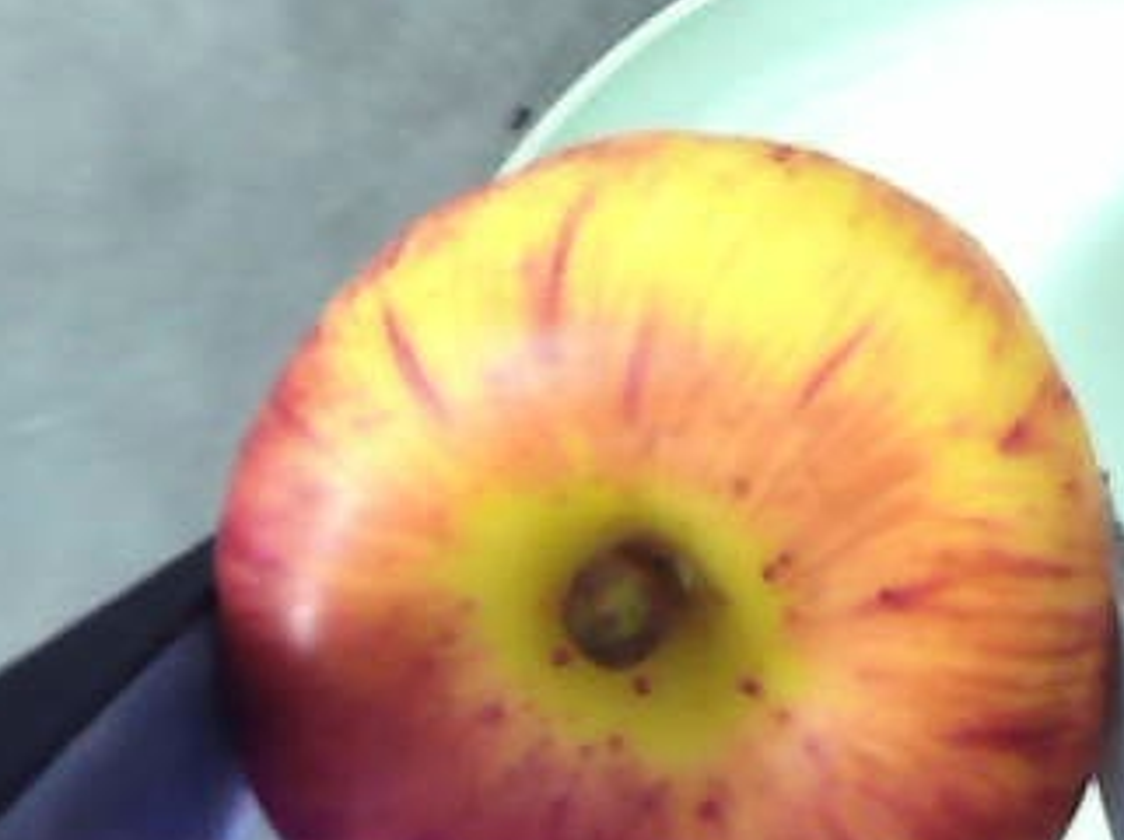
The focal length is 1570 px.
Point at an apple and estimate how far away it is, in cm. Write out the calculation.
Pixel: (663, 582)
Opposite edges: (221, 624), (1104, 555)
Span in pixels = sqrt((1104 - 221)^2 + (624 - 555)^2) = 886 px
Real span ≈ 6.8 cm
Depth = focal length * real span / span in pixels = 1570 * 6.8 / 886 = 12.0 cm
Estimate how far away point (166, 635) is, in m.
0.115
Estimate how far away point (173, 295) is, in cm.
31.2
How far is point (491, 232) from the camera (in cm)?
12.6
